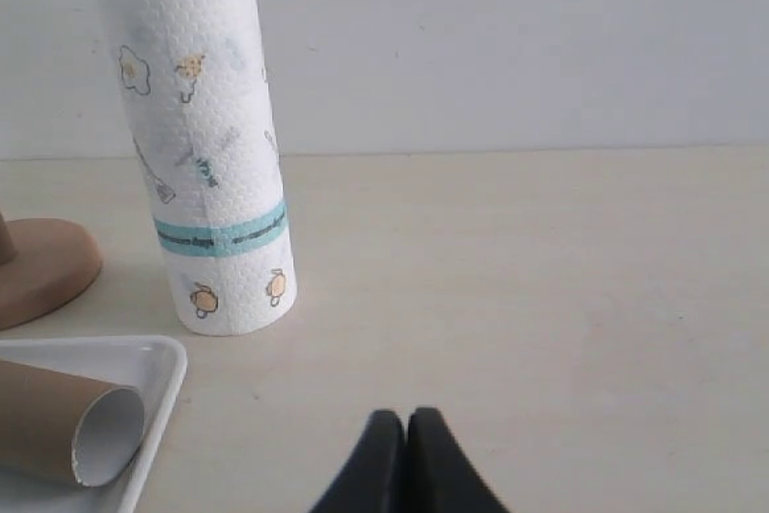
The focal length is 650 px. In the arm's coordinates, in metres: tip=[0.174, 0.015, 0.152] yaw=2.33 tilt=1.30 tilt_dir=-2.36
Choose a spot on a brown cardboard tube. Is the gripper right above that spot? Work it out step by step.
Brown cardboard tube: pixel (61, 427)
Where the gripper would land: below the picture
Offset right in the picture ≈ -0.167 m
Offset up in the picture ≈ 0.129 m
Picture right, in the arm's axes = (cos(yaw), sin(yaw)) = (cos(2.33), sin(2.33)) = (-0.688, 0.725)
Picture up, in the arm's axes = (-sin(yaw), cos(yaw)) = (-0.725, -0.688)
Move = offset right · picture right + offset up · picture up = -0.167 · (-0.688, 0.725) + 0.129 · (-0.725, -0.688) = (0.021, -0.210) m
Target = tip + move = (0.174, 0.015) + (0.021, -0.210) = (0.195, -0.195) m
Length of the move = √(0.021² + (-0.210)²) = 0.211 m
Lined up (within 0.02 m)? 0.211 ≥ 0.02, so no
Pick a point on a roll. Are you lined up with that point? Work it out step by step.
Roll: pixel (188, 48)
Where the gripper would land: below the picture
Offset right in the picture ≈ -0.112 m
Offset up in the picture ≈ 0.261 m
Picture right, in the arm's axes = (cos(yaw), sin(yaw)) = (cos(2.33), sin(2.33)) = (-0.688, 0.725)
Picture up, in the arm's axes = (-sin(yaw), cos(yaw)) = (-0.725, -0.688)
Move = offset right · picture right + offset up · picture up = -0.112 · (-0.688, 0.725) + 0.261 · (-0.725, -0.688) = (-0.112, -0.261) m
Target = tip + move = (0.174, 0.015) + (-0.112, -0.261) = (0.062, -0.246) m
Length of the move = √((-0.112)² + (-0.261)²) = 0.284 m
Lined up (within 0.02 m)? 0.284 ≥ 0.02, so no
